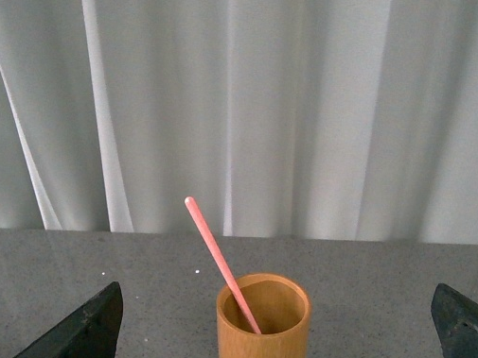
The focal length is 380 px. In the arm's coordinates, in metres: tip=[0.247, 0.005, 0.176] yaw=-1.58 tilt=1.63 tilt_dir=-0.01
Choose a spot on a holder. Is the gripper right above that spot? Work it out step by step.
Holder: pixel (262, 350)
Going straight down, the gripper lands: below the image
Gap right in the image: about 0.005 m
Gap up in the image: about 0.136 m
Image right, in the arm's axes = (cos(yaw), sin(yaw)) = (cos(-1.58), sin(-1.58)) = (-0.009, -1.000)
Image up, in the arm's axes = (-sin(yaw), cos(yaw)) = (1.000, -0.009)
Move = gap right * image right + gap up * image up = 0.005 * (-0.009, -1.000) + 0.136 * (1.000, -0.009) = (0.136, -0.006) m
New position = tip + move = (0.247, 0.005) + (0.136, -0.006) = (0.383, -0.001) m
Length of the move = sqrt(0.136^2 + (-0.006)^2) = 0.136 m
Lined up (within 0.02 m)? 0.136 >= 0.02, so no
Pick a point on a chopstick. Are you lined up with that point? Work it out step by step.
Chopstick: pixel (221, 262)
Going straight down, the gripper lands: below the image
Gap right in the image: about -0.029 m
Gap up in the image: about 0.199 m
Image right, in the arm's axes = (cos(yaw), sin(yaw)) = (cos(-1.58), sin(-1.58)) = (-0.009, -1.000)
Image up, in the arm's axes = (-sin(yaw), cos(yaw)) = (1.000, -0.009)
Move = gap right * image right + gap up * image up = -0.029 * (-0.009, -1.000) + 0.199 * (1.000, -0.009) = (0.199, 0.027) m
New position = tip + move = (0.247, 0.005) + (0.199, 0.027) = (0.446, 0.032) m
Length of the move = sqrt(0.199^2 + 0.027^2) = 0.201 m
Lined up (within 0.02 m)? 0.201 >= 0.02, so no
